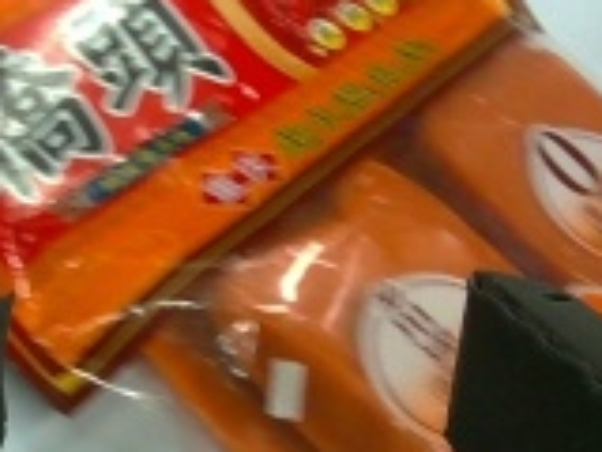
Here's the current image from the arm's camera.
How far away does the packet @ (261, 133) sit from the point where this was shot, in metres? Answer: ~0.179 m.
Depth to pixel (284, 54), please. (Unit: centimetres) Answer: ~19.5 cm.
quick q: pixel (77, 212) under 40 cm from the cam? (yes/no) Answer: Yes.
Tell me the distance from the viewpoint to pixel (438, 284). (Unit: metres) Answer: ~0.166 m.
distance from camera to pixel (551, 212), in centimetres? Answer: ~19.0 cm.
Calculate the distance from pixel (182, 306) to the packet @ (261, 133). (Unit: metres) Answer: ~0.047 m.
